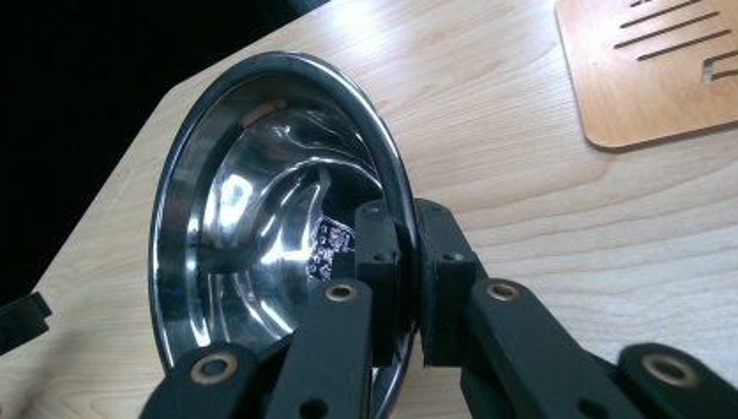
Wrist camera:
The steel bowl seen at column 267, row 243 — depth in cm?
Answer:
Depth: 16.1 cm.
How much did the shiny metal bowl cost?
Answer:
Can't tell from the photo.
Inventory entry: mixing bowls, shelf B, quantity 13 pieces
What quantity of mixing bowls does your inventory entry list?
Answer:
13 pieces
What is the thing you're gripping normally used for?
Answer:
It's normally used for holding, mixing or serving food.
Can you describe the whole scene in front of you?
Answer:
My black gripper is closed on the rim of a shiny metal bowl, which is tilted above a light wood-grain table. A flat wooden board with slots cut in it lies at the upper right. The area beyond the table's edge at the upper left is very dark.
